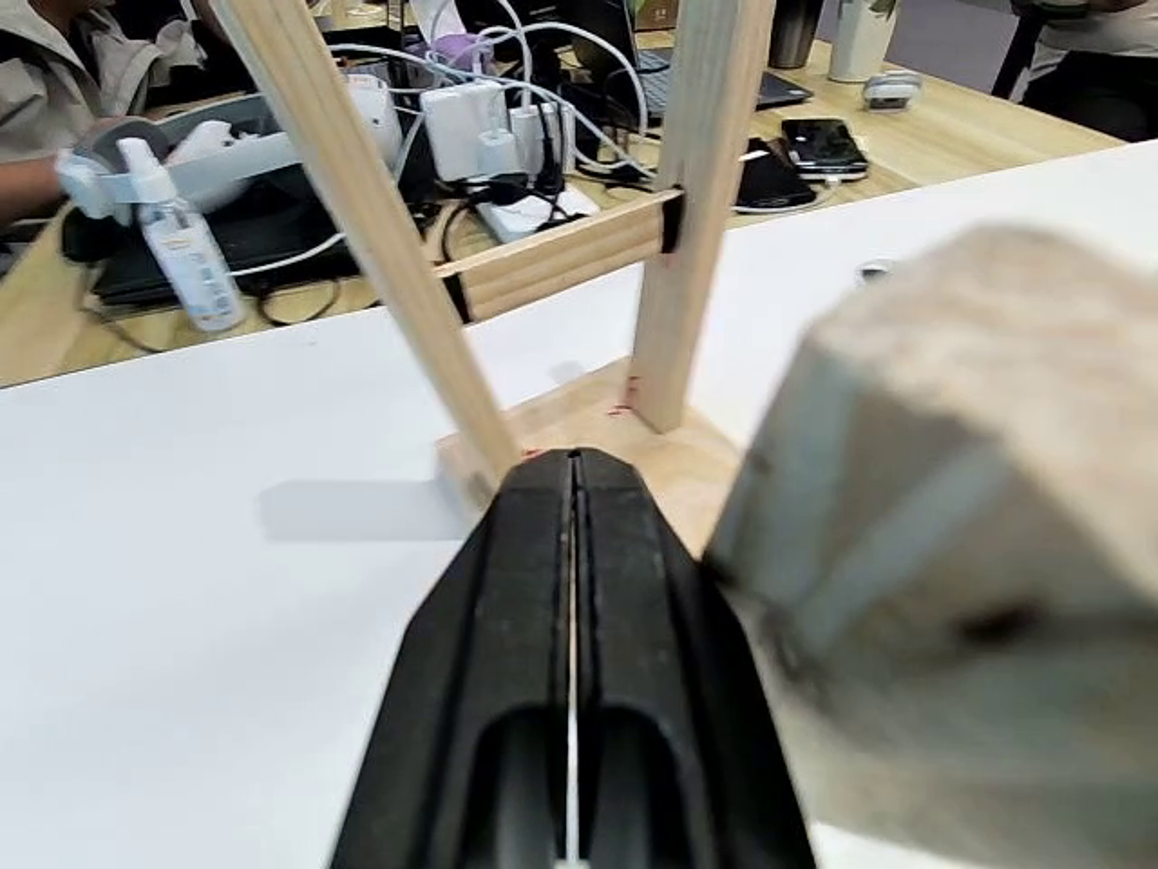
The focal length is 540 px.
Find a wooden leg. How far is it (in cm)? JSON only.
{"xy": [279, 44], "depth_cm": 14.6}
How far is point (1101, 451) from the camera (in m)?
0.043
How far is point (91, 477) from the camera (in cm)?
33.6
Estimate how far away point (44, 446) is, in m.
0.355
